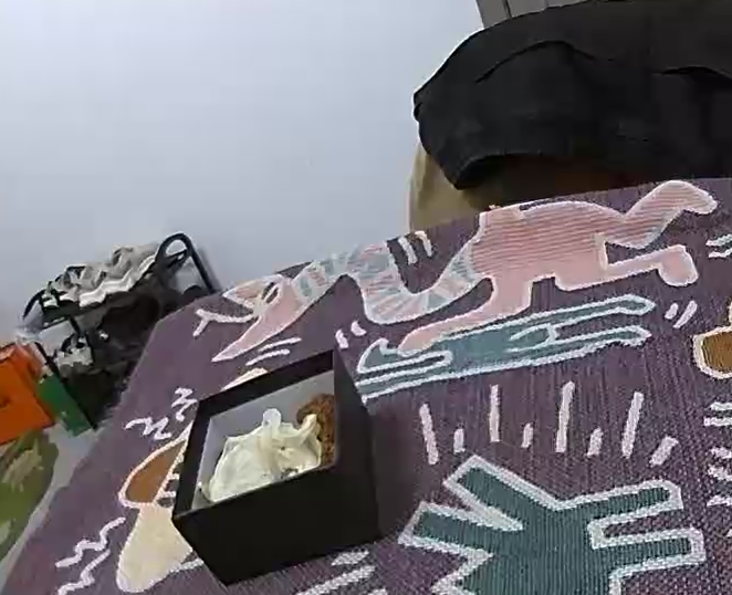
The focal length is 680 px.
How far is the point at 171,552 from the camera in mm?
418

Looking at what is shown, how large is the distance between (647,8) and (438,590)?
0.708 meters

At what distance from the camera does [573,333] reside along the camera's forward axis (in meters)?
0.456

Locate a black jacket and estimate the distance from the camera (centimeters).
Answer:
[629, 98], 70.2 centimeters

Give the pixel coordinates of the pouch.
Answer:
[264,458]

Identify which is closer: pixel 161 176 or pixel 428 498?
pixel 428 498

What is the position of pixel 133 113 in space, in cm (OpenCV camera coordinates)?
(-71.2, -56.9, 193.3)

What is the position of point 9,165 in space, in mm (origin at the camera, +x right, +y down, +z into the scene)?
(-1220, -489, 2071)

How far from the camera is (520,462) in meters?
0.369

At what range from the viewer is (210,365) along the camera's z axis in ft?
2.048

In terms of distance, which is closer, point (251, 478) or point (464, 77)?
point (251, 478)

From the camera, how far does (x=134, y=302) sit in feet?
6.737

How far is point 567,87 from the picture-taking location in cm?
72.1

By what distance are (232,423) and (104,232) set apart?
1.892 m

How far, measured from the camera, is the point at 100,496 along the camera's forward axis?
0.504m

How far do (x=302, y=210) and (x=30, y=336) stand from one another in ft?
3.311

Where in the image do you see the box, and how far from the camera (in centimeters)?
(292, 513), 34.9 centimeters

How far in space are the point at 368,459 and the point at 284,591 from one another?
9.8 cm

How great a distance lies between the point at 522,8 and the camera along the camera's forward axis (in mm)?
1608

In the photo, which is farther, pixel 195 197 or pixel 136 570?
pixel 195 197
